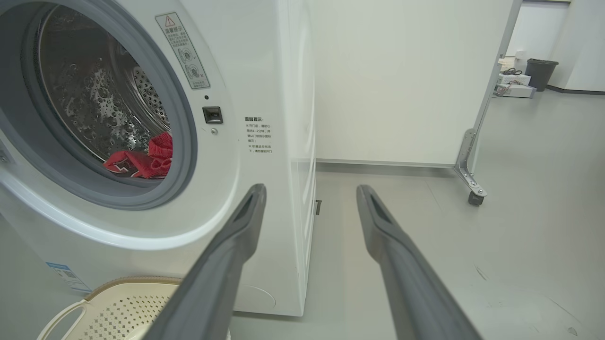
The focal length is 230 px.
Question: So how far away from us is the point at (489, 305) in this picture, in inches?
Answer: Approx. 18.9 inches.

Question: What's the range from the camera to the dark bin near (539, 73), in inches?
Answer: Approx. 84.1 inches.

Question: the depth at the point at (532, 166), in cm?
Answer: Approx. 96.3 centimeters.

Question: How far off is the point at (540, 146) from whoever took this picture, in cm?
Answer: Approx. 112.2 centimeters.

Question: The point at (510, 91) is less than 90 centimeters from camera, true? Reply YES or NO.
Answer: NO.

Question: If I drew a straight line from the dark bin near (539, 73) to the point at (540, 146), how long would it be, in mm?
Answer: Approx. 1706 millimeters.

